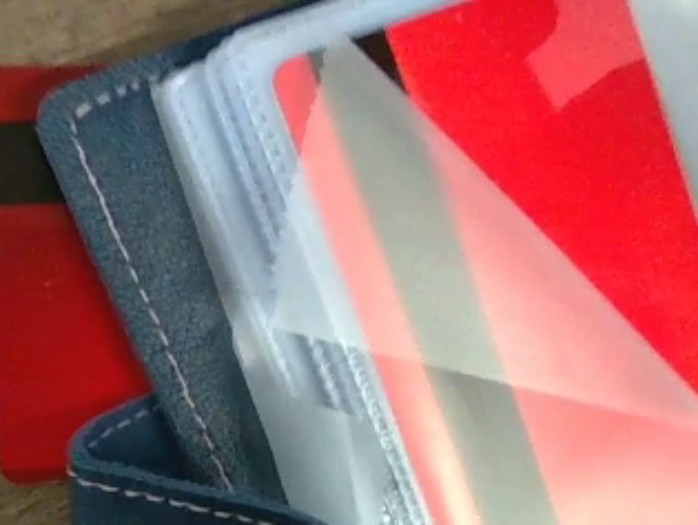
> What depth would a depth sensor at the camera report for the spot at pixel (x=220, y=249)? Report lengths in meters.
It's 0.106 meters away.
> What depth would a depth sensor at the camera report for the spot at pixel (x=559, y=249)? Report lengths in meters.
It's 0.118 meters away.
> What depth would a depth sensor at the camera report for the spot at pixel (x=293, y=60)? Report lengths in meters.
It's 0.103 meters away.
> What depth would a depth sensor at the camera report for the spot at pixel (x=18, y=415)? Report lengths in meters.
It's 0.107 meters away.
> What depth would a depth sensor at the camera report for the spot at pixel (x=209, y=162)? Report lengths in meters.
It's 0.104 meters away.
